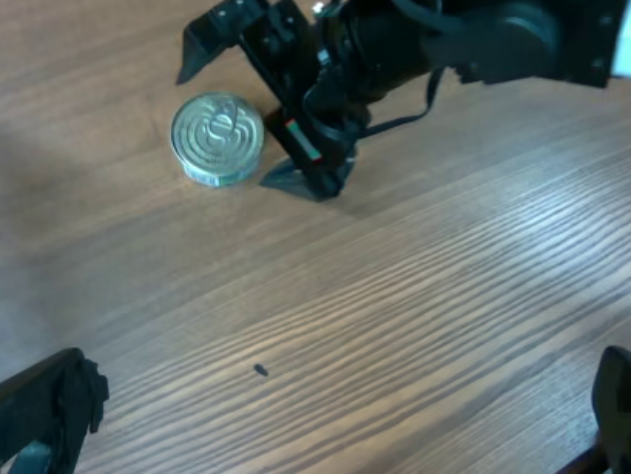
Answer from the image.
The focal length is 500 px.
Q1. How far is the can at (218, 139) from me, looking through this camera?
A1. 41.1 centimeters.

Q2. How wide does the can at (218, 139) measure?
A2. 7.3 centimeters.

